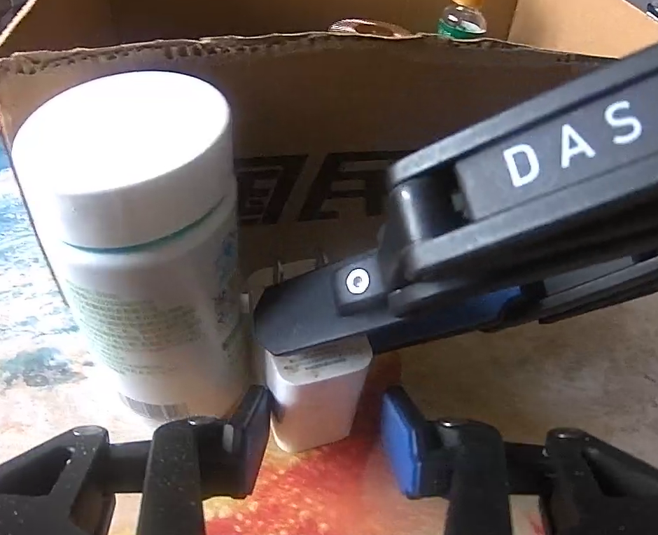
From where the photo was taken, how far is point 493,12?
0.370 meters

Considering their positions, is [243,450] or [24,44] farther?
[24,44]

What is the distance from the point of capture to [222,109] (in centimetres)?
11.8

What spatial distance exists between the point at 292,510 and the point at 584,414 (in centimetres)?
12.7

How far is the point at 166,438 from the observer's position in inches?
3.66

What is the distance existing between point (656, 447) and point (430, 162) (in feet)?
0.612

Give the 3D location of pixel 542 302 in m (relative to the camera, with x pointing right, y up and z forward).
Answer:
(0.068, -0.011, 0.156)

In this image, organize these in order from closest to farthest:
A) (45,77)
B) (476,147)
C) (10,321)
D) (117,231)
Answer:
(476,147)
(117,231)
(45,77)
(10,321)

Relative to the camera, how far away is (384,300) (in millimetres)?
118

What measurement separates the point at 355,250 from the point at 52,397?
13.7 centimetres

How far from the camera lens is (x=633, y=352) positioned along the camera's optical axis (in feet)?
0.724

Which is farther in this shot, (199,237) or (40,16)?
(40,16)

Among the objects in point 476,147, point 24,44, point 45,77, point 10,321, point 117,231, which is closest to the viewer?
point 476,147

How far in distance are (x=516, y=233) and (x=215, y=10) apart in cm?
32.4

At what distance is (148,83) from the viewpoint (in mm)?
125

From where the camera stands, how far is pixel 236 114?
153 millimetres

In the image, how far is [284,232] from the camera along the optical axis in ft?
0.648

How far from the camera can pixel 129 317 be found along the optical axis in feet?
0.395

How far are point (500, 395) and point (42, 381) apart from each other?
0.186 metres

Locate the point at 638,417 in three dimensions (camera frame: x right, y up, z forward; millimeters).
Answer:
(138, -66, 196)

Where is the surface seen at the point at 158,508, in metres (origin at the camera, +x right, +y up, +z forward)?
(-0.026, -0.036, 0.070)

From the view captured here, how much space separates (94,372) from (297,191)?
0.351 ft

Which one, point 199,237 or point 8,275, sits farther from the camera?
point 8,275
